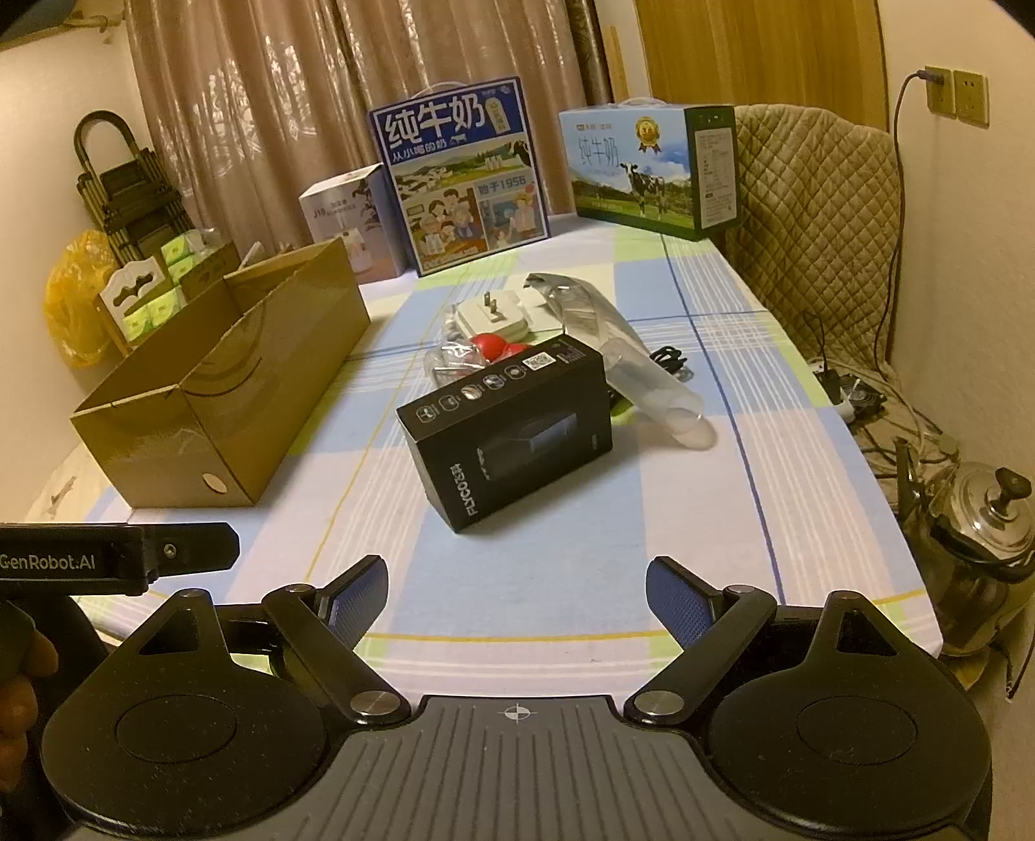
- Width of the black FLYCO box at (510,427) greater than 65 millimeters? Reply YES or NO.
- YES
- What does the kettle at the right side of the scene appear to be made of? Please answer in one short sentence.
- The body of the kettle appears to be made of shiny metal.
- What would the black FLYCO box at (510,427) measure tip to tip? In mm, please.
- The span of the black FLYCO box at (510,427) along its longest direction is 131 millimeters.
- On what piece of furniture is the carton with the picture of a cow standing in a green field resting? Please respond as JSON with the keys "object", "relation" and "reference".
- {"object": "carton with a cow picture", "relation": "on", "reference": "table"}
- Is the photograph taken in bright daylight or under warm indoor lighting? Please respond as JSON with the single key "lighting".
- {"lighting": "warm indoor lighting"}
